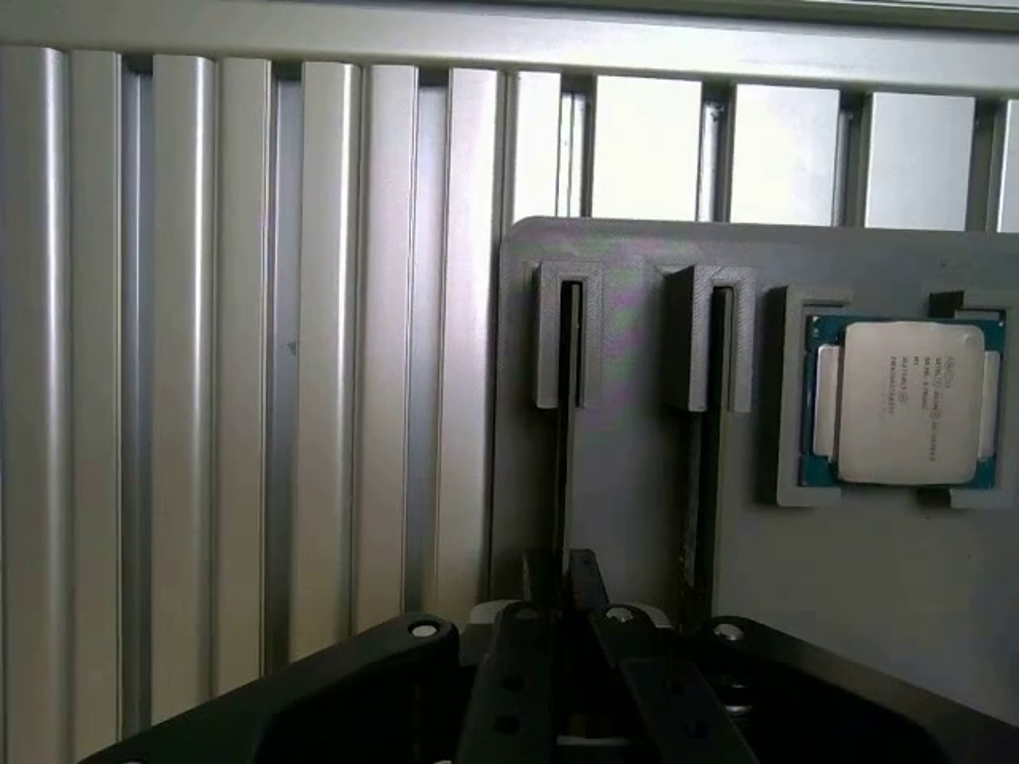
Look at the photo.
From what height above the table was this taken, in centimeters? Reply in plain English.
The lens's height over the table is 17.7 centimeters.
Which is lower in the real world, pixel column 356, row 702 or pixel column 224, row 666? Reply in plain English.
Of pixel column 356, row 702 and pixel column 224, row 666, pixel column 224, row 666 is lower.
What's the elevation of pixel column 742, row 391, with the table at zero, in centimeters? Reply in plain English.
Pixel column 742, row 391 is 3.1 centimeters above the table.
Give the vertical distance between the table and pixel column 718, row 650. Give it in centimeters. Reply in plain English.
Pixel column 718, row 650 is 8.2 centimeters above the table.
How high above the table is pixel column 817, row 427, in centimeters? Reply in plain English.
Measured up from the table, pixel column 817, row 427 is at 1.9 centimeters.
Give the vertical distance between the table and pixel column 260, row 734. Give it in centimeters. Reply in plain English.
Relative to the table, the height of pixel column 260, row 734 is 10.3 centimeters.
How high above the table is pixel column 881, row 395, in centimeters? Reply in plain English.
Measured up from the table, pixel column 881, row 395 is at 2.0 centimeters.
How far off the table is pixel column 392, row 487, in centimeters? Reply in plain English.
Relative to the table, the height of pixel column 392, row 487 is 0.0 centimeters.
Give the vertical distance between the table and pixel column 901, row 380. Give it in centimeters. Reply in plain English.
Relative to the table, the height of pixel column 901, row 380 is 2.0 centimeters.
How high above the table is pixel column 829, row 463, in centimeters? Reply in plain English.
Pixel column 829, row 463 is 1.8 centimeters above the table.
